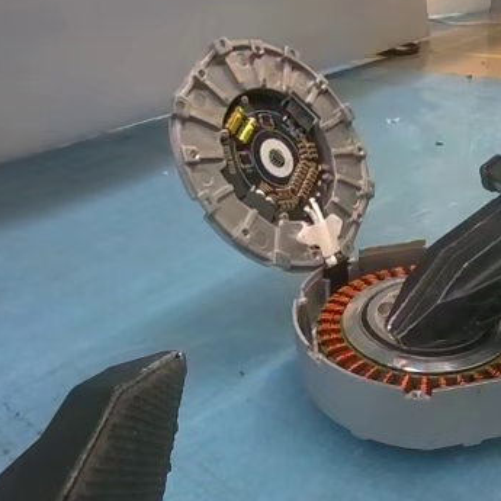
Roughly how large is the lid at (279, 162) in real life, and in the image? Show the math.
Real size ≈ 9.1 cm
Endpoints: (190, 73), (355, 238)
Apparent size = √((355 - 190)² + (238 - 73)²) = 233 px
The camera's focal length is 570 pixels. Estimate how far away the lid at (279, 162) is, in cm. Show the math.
Depth = focal length × real size / apparent size = 570 × 9.1 / 233 = 22.3 cm
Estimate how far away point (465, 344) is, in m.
0.185
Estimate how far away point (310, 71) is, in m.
0.235
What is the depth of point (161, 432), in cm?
9.2
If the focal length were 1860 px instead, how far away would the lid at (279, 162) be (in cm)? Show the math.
Depth = focal length × real size / apparent size = 1860 × 9.1 / 233 = 72.6 cm
